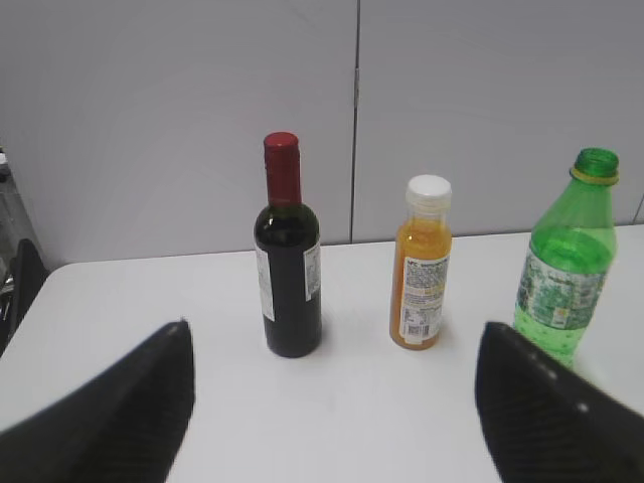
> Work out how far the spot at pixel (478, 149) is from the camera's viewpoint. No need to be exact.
About 60 centimetres from the camera.
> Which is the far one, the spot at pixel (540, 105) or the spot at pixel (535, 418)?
The spot at pixel (540, 105), I'd say.
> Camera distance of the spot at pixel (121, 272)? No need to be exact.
It's 59 centimetres away.
